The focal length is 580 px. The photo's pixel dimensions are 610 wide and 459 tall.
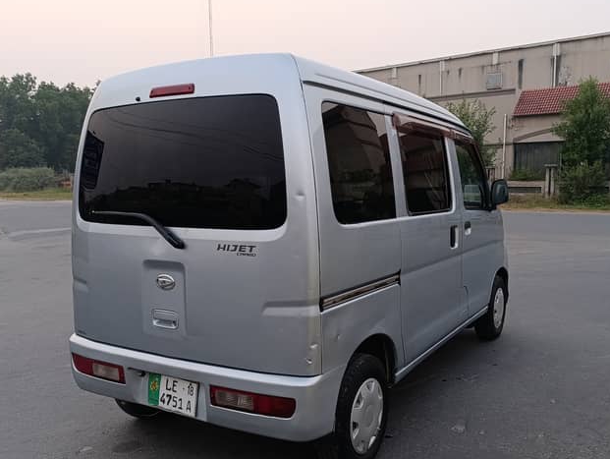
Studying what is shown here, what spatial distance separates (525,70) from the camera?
3737cm

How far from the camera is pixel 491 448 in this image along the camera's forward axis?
11.4 ft

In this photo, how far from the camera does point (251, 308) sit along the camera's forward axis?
281 centimetres

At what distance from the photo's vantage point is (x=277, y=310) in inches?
109

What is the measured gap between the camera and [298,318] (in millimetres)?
2732

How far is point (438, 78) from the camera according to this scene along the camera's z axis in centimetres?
4061

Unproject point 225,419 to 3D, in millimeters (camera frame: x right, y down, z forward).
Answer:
(-401, 959, 2908)

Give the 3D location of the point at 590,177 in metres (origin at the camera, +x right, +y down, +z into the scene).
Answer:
(15.25, -2.78, 30.09)

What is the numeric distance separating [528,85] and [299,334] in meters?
38.9

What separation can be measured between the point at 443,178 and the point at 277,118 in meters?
1.92

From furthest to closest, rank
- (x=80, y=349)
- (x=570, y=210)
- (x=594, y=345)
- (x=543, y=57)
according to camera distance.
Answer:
(x=543, y=57)
(x=570, y=210)
(x=594, y=345)
(x=80, y=349)

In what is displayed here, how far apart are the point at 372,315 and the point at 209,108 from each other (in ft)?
4.66

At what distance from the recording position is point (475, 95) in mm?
37986

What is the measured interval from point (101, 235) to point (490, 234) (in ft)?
11.4

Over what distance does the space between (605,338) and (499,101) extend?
3354 cm

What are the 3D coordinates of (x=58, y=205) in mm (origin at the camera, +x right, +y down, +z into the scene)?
(-14236, -1338, 34362)

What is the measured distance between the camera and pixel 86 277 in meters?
3.39

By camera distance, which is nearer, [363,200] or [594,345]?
[363,200]

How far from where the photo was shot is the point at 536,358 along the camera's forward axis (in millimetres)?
5273

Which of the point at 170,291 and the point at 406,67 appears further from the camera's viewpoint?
the point at 406,67

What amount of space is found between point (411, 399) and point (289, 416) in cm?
185

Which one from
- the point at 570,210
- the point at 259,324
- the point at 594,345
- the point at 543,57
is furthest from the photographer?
the point at 543,57

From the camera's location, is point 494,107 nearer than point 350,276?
No
